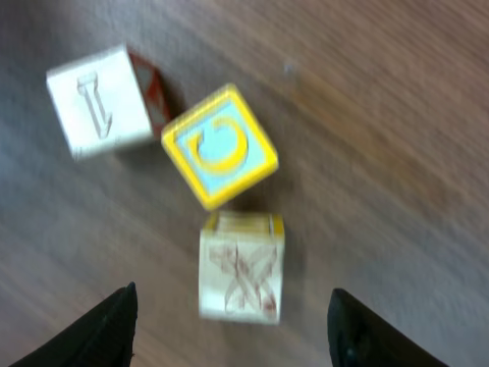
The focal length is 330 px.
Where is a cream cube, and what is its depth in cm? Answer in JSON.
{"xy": [242, 236], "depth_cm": 11.1}
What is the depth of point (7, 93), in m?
0.14
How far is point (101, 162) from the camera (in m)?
0.14
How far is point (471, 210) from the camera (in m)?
0.13
